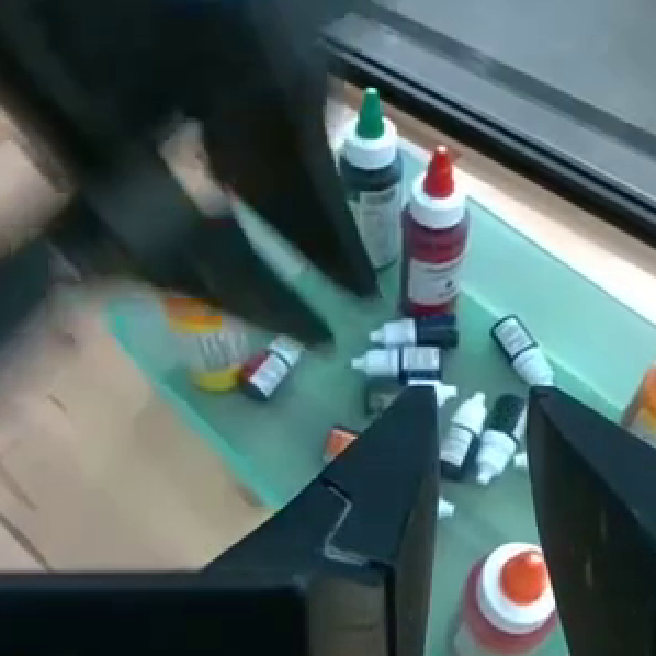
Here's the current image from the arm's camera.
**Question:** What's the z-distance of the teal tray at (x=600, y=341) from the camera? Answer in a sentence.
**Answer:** I'd estimate 42.2 cm.

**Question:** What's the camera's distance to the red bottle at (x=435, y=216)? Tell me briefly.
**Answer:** 34.9 cm from the camera.

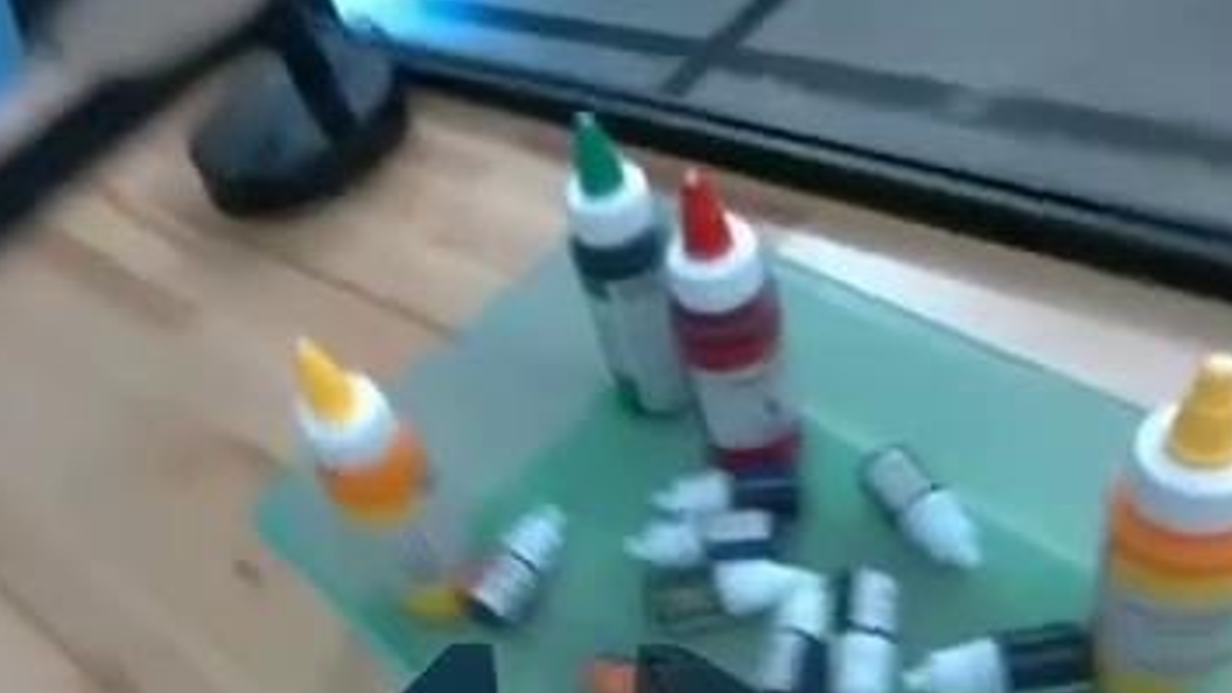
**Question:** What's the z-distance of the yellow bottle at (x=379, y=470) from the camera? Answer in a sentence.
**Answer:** I'd estimate 35.5 cm.

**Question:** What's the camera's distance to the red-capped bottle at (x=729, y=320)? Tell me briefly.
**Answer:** 34.7 cm from the camera.

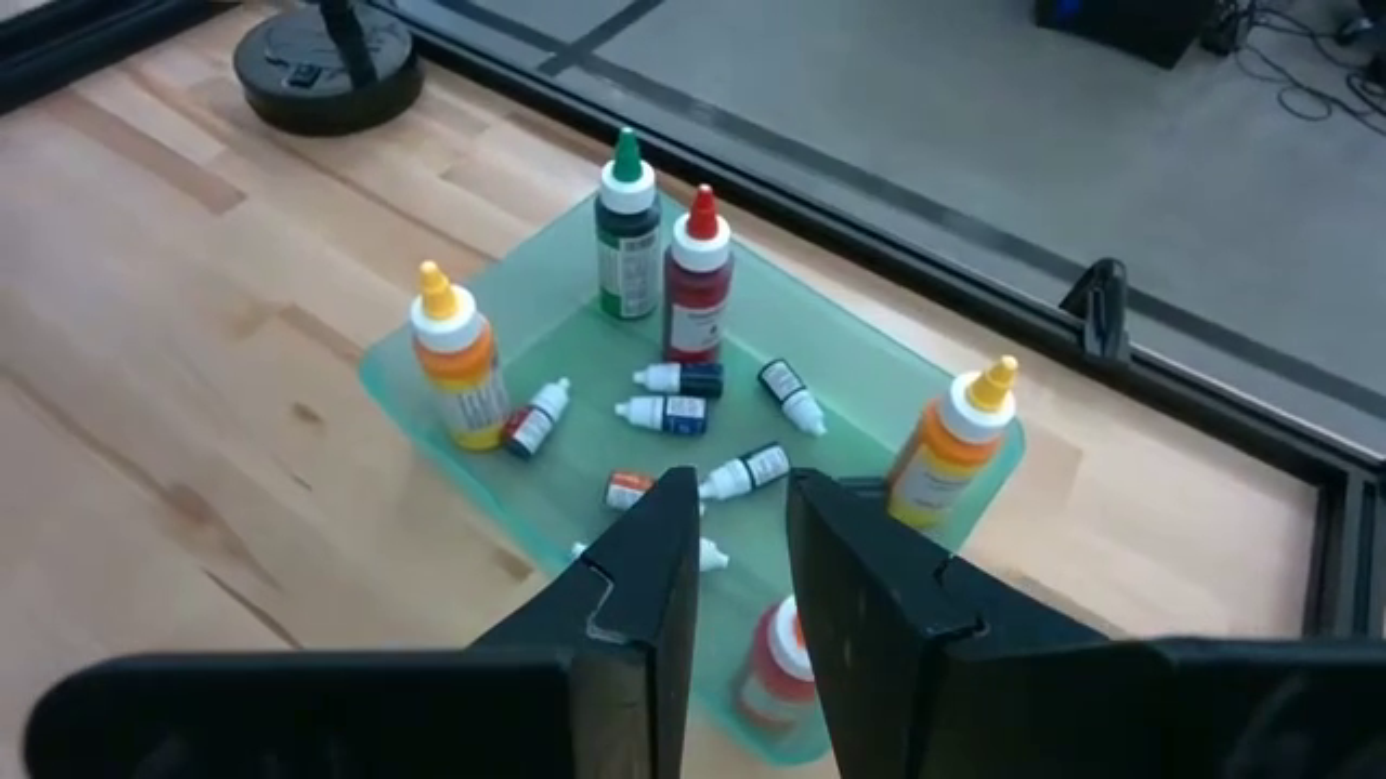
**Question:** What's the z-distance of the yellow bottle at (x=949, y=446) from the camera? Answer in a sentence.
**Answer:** I'd estimate 30.2 cm.

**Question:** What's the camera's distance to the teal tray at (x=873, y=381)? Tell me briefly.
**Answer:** 41.3 cm from the camera.

